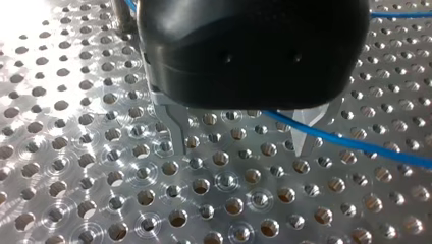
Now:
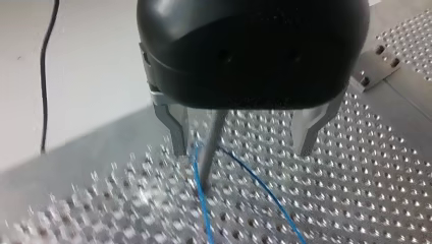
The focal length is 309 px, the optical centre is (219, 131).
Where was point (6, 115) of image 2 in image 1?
out of view
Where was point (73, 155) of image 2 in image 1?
out of view
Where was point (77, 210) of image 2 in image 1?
out of view
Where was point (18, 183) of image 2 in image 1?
out of view
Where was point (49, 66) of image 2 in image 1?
out of view
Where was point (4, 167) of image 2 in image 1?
out of view
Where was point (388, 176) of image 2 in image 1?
out of view
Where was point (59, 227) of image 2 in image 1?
out of view
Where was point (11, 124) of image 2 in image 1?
out of view
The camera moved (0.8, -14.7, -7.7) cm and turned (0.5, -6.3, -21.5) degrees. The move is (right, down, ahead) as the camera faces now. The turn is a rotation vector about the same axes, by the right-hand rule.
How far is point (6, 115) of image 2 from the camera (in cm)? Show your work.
In image 1: out of view, so can't triangulate
Depth ≈ 32.4 cm
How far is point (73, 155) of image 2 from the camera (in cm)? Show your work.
In image 1: out of view, so can't triangulate
Depth ≈ 31.2 cm
